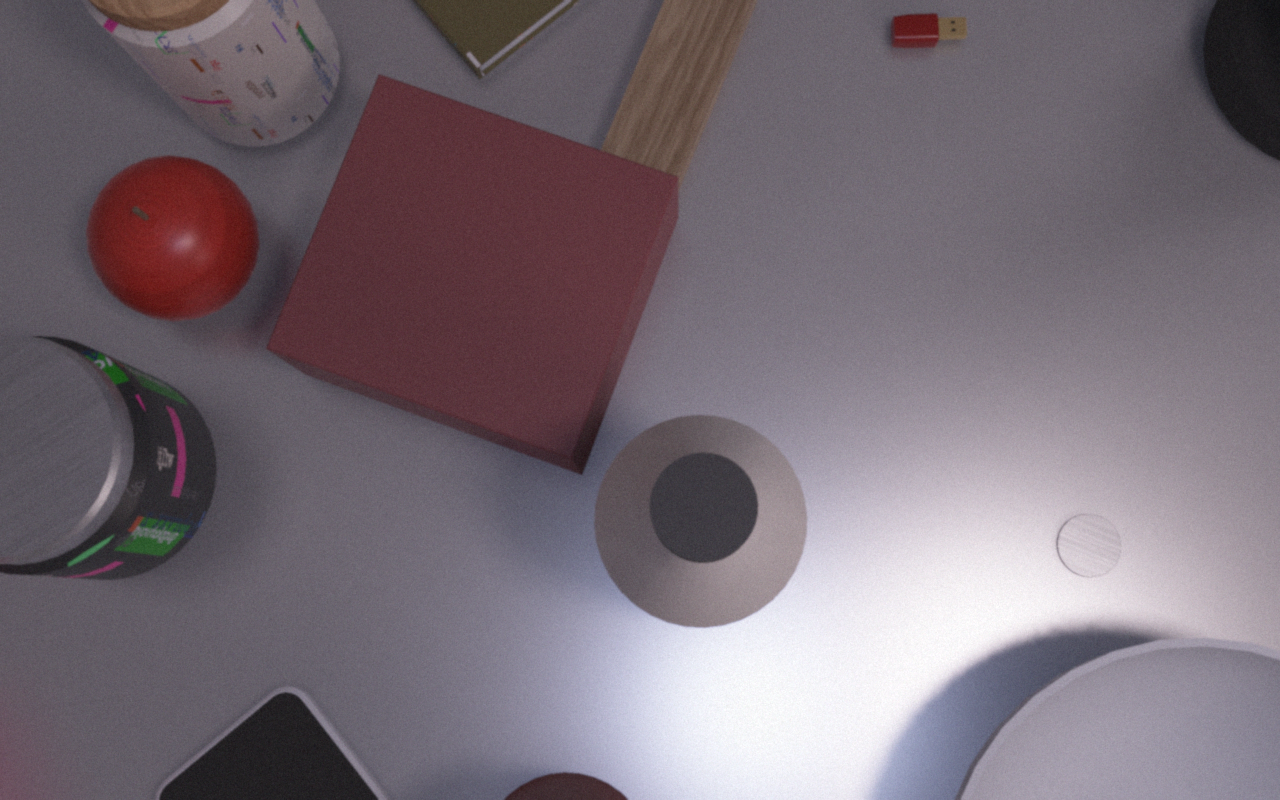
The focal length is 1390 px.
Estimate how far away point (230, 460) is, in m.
0.573
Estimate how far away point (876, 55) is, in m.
0.592
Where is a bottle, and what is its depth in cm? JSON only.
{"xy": [700, 521], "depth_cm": 38.2}
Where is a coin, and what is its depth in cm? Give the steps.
Pixel: (1088, 545)
Edges: (1056, 545), (1120, 545)
Span in the image = 1120 - 1056 = 64 px
Real span: about 2.5 cm
Distance from the camera = focal length * real span / span in the image = 1390 * 2.5 / 64 = 54.3 cm
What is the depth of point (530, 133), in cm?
53.1
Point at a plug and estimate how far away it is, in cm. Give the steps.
Pixel: (925, 30)
Edges: (891, 31), (966, 28)
Span in the image = sqrt((966 - 891)^2 + (31 - 28)^2) = 75 px
Real span: about 3.2 cm
Distance from the camera = focal length * real span / span in the image = 1390 * 3.2 / 75 = 59.3 cm
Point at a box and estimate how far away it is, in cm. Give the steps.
Pixel: (478, 273)
Edges: (423, 417), (529, 126)
Span in the image = sqrt((529 - 423)^2 + (417 - 126)^2) = 310 px
Real span: about 11.8 cm
Distance from the camera = focal length * real span / span in the image = 1390 * 11.8 / 310 = 52.9 cm
